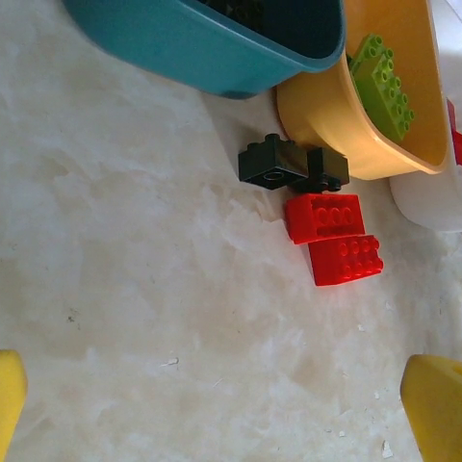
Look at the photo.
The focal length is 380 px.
In the camera view, which side of the lime green lego at pixel column 377, row 86, right or left, faces away from the gripper?
=> right
Judged from the camera's view, is the sentence 'the lime green lego at pixel column 377, row 86 is not on the gripper's left' false or true?
=> true
The orange-yellow tub at pixel column 322, row 113 would end up on which side, left or right, if the picture were turned through 360°?
=> right
